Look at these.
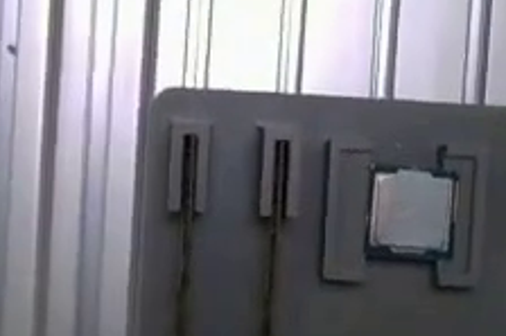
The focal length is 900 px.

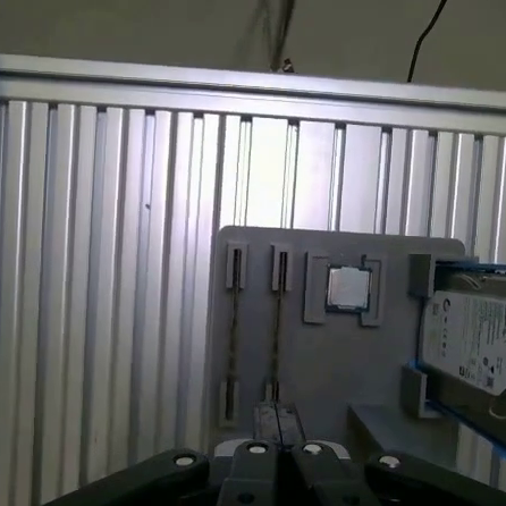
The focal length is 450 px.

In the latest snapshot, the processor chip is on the right.
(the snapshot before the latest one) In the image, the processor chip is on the right.
